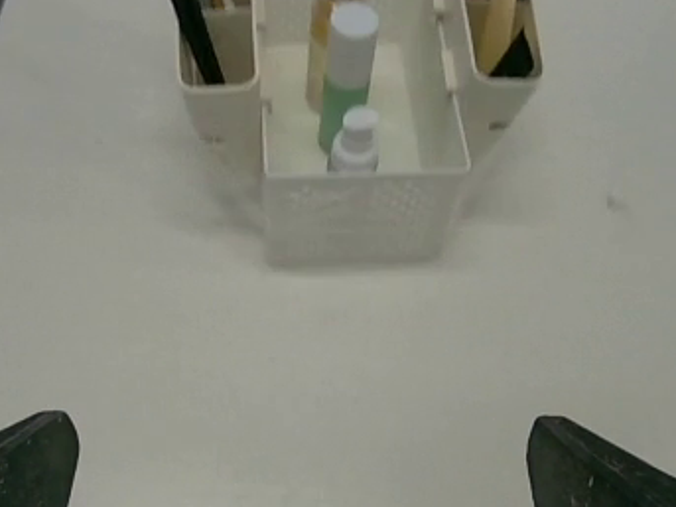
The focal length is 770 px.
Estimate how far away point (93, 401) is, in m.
0.473
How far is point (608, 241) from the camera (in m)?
0.540
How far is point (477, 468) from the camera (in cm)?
46.8
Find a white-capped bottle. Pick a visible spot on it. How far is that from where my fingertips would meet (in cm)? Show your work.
Where the fingertips would meet: pixel (303, 425), depth: about 14.9 cm
White-capped bottle: pixel (353, 156), depth: about 44.9 cm
Forward = object depth - fingertip depth = 44.9 - 14.9 = 30.0 cm
Right of the fingertips: about 1.8 cm
Down from the fingertips: about -12.2 cm
Total distance = sqrt(forward^2 + right^2 + down^2) = sqrt(30.0^2 + 1.8^2 + (-12.2)^2) = 32.4 cm
